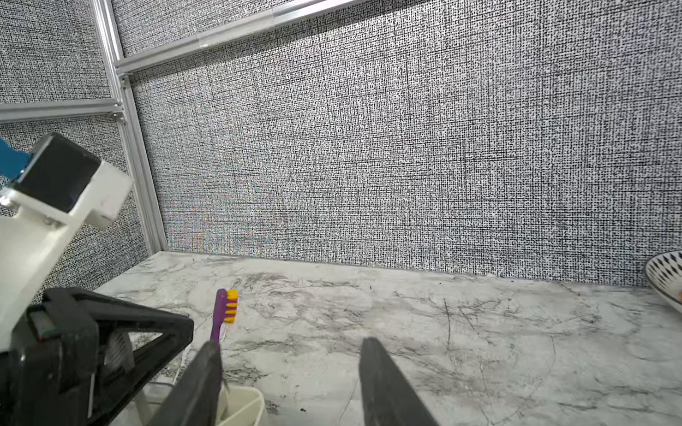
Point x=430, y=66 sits 520 millimetres from the camera.
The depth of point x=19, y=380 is 112 millimetres.
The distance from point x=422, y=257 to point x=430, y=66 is 314 millimetres.
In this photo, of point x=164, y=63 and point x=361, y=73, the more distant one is point x=164, y=63.
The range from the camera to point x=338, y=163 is 618 millimetres.
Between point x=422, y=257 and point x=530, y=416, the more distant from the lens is point x=422, y=257.
